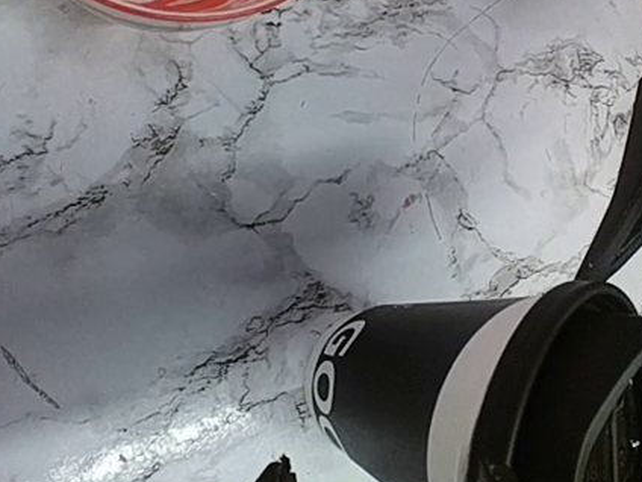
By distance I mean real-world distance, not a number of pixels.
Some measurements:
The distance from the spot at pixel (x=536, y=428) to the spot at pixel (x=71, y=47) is 19.0 cm.
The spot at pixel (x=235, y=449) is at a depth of 19.0 cm.
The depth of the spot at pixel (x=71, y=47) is 16.6 cm.
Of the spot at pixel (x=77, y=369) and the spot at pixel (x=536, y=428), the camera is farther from the spot at pixel (x=77, y=369).
